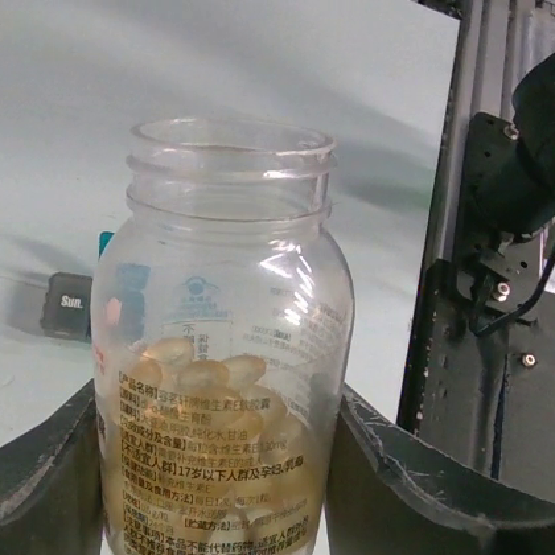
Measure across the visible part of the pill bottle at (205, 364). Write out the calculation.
True size ~ 4.7 cm
Edges: (95, 364), (345, 364)
Size in the image = 345 - 95 = 250 px
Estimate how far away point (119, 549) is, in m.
0.115
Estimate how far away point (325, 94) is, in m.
0.498
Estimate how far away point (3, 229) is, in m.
0.382
